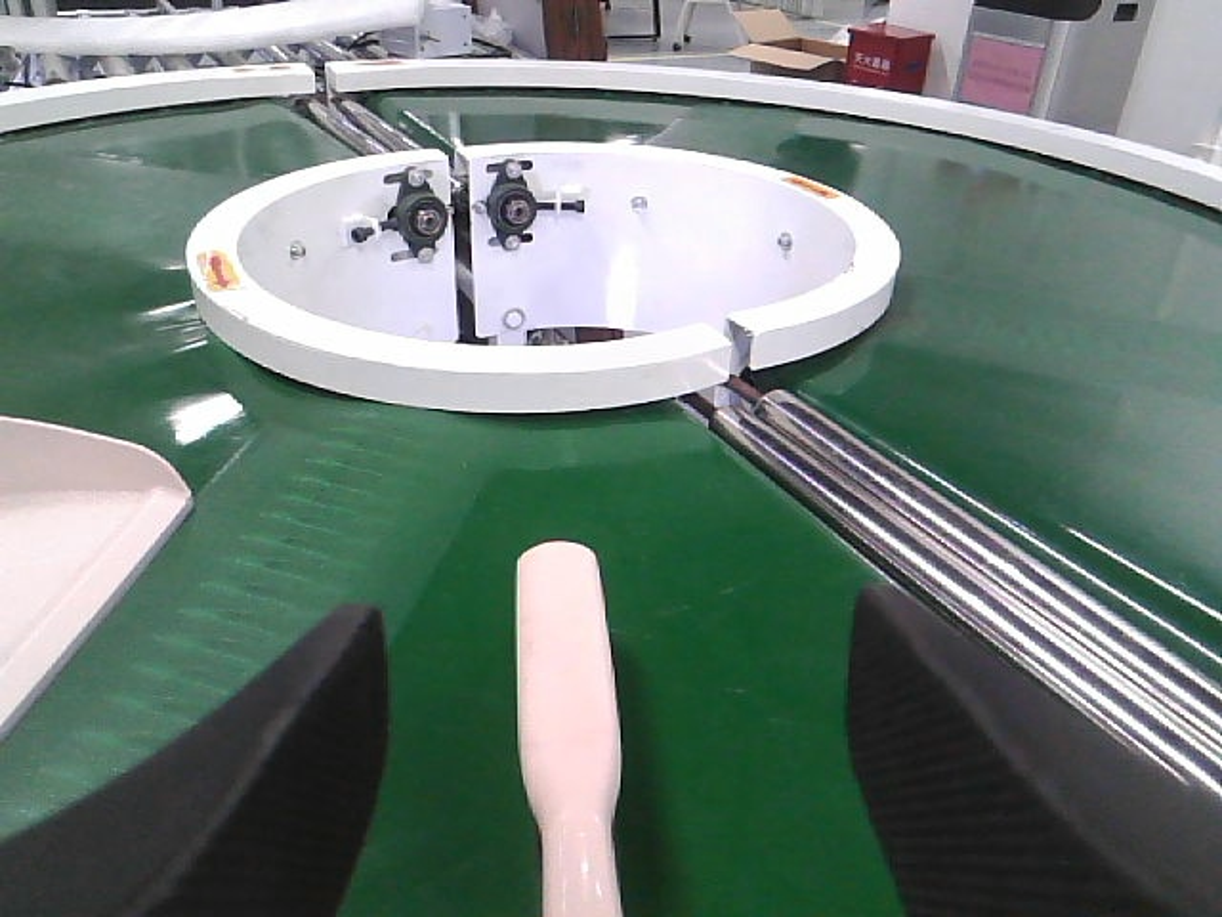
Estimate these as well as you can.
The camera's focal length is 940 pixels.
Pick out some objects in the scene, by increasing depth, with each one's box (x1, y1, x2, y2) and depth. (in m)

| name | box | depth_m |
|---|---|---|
| pink spatula | [517, 543, 622, 917] | 0.343 |
| metal rod | [710, 407, 1222, 793] | 0.453 |
| white curved tray | [0, 416, 191, 736] | 0.529 |
| black valve knob | [382, 181, 451, 258] | 1.045 |
| metal rod | [304, 99, 388, 155] | 1.339 |
| metal rod | [97, 55, 136, 76] | 1.764 |
| metal rod | [302, 40, 351, 65] | 1.827 |

